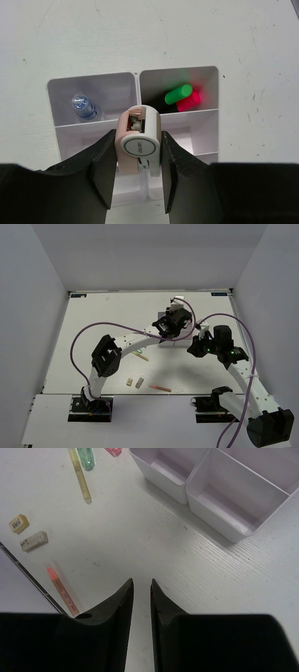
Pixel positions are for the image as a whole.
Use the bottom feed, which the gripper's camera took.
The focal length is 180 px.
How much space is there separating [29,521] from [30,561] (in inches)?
3.12

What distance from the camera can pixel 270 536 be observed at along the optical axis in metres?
0.253

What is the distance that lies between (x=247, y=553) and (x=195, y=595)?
3.75 inches

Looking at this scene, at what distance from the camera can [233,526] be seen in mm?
201

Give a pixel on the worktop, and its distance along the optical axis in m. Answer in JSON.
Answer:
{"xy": [140, 532], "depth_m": 0.301}

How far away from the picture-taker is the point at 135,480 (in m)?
0.307

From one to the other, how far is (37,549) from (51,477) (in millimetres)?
142

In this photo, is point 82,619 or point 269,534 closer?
point 82,619

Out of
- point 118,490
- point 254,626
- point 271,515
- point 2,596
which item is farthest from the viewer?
point 2,596

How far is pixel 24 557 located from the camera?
360 mm

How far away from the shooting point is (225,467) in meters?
0.205

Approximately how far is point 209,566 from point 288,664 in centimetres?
25.3

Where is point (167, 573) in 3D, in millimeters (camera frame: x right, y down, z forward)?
(29, 16, 288)

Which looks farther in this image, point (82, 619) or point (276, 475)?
point (276, 475)

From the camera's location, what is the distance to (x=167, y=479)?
226 mm

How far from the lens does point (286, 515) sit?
249 mm

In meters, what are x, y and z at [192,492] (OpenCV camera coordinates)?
(0.059, -0.095, 0.246)

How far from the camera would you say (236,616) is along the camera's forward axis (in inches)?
1.33
